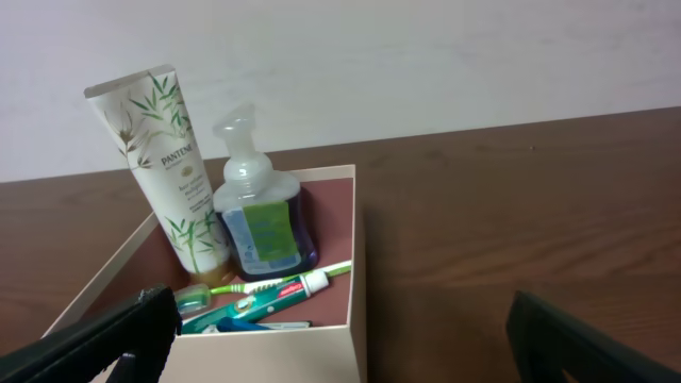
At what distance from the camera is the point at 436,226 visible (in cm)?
38.4

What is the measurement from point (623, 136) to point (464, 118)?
0.729 feet

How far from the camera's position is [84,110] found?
612 millimetres

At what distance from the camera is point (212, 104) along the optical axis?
0.592 m

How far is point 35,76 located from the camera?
58.5cm

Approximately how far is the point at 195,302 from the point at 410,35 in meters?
0.465

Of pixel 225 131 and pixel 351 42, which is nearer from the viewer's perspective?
pixel 225 131

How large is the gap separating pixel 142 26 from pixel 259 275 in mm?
454

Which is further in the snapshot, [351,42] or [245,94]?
[245,94]

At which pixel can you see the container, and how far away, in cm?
[356, 245], 25.7 cm

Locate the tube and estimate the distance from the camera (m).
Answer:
(165, 160), 0.280 m

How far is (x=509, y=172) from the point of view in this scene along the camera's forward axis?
456mm

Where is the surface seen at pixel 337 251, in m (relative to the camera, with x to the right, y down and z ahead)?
(0.001, 0.066, 0.370)

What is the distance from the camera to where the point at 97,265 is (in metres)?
0.412

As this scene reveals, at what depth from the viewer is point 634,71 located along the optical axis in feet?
1.743

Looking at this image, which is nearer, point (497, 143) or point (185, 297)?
point (185, 297)

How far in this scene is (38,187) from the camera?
650 mm

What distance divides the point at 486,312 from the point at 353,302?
0.138 metres

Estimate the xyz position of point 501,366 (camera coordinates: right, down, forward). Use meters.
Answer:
(0.115, 0.124, 0.240)
